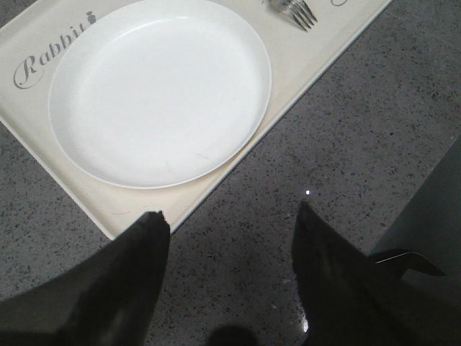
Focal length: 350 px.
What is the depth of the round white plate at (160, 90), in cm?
28.9
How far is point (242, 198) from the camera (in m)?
0.266
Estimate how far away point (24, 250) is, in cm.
26.6
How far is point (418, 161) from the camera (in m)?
0.265
